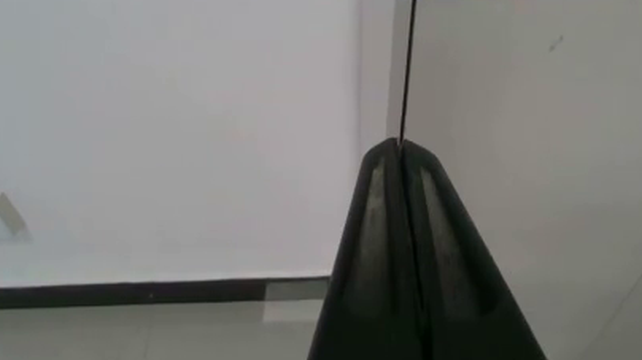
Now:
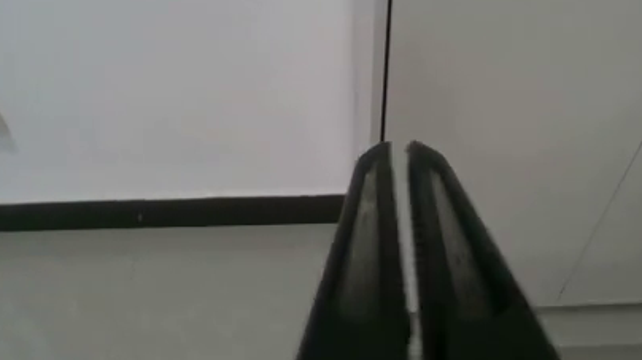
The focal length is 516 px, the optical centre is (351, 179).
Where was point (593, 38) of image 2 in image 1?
[580, 233]
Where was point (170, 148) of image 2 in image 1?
[180, 240]
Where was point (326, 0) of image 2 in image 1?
[331, 120]
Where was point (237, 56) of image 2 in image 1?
[245, 166]
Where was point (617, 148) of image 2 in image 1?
[604, 301]
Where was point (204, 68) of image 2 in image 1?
[213, 176]
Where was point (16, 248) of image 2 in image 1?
[32, 326]
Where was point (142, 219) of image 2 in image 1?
[152, 298]
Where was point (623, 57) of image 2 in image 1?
[609, 243]
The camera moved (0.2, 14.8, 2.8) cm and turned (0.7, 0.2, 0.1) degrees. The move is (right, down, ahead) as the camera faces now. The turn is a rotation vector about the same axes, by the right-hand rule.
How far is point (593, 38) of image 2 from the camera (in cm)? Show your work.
Same point in image 1: (580, 233)
Lens distortion: small
With the camera's turn undone = (580, 233) rotated by (-0.7, -0.2, -0.1) degrees = (578, 239)
Parallax in y = 239 - 38 = 201 px
Pixels from centre = 239 - 179 = 60 px
Depth = (focal length * move down - pixels from centre * move ahead) / parallax = (516 * 14.8 - 60 * 2.8) / 201 = (7636.8 - 168) / 201 = 7468.8 / 201 = 37.2 cm
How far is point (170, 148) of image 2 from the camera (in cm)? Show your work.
Same point in image 1: (180, 240)
Lens distortion: small
With the camera's turn undone = (180, 240) rotated by (-0.7, -0.2, -0.1) degrees = (178, 247)
Parallax in y = 247 - 148 = 99 px
Pixels from centre = 247 - 179 = 68 px
Depth = (focal length * move down - pixels from centre * move ahead) / parallax = (516 * 14.8 - 68 * 2.8) / 99 = (7636.8 - 190.4) / 99 = 7446.4 / 99 = 75.2 cm
